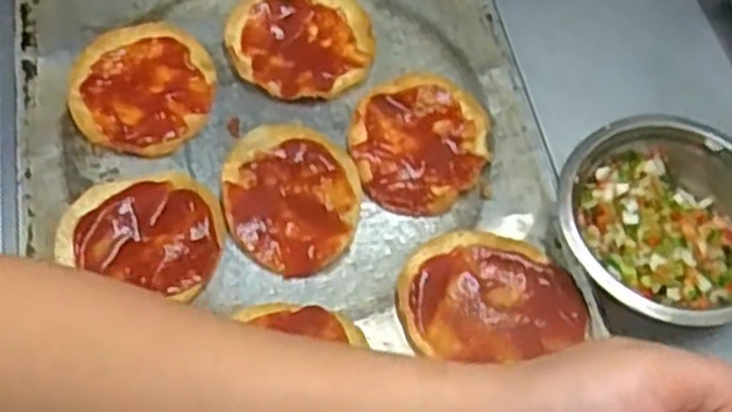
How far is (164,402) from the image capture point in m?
0.296

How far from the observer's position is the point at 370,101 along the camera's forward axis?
0.561 metres

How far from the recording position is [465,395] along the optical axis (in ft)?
0.961

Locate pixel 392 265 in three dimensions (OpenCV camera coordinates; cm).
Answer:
(1.7, 3.7, 51.9)

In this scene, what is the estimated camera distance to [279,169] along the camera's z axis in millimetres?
525

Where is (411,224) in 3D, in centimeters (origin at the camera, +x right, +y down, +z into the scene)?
(2.9, 1.1, 52.8)

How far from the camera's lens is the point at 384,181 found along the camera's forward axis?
0.533 m

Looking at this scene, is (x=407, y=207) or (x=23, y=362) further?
(x=407, y=207)

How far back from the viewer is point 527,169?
542 millimetres

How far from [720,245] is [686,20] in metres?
0.198

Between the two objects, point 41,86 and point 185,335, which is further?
point 41,86

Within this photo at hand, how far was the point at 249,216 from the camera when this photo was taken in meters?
0.514

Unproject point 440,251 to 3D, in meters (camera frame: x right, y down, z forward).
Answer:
(0.045, 0.027, 0.506)

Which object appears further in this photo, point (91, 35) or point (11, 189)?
point (91, 35)

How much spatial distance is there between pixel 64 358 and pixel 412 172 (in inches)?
11.52

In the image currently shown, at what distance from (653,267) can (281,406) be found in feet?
0.915

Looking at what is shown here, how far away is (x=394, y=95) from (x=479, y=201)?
0.093 metres

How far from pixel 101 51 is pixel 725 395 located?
442 millimetres

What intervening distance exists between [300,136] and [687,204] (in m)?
0.244

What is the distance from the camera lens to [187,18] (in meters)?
0.593

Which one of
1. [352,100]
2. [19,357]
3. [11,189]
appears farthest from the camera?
[352,100]

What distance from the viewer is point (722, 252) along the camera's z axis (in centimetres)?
51.9

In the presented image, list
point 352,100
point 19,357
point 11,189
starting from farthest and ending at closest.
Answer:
point 352,100 > point 11,189 > point 19,357
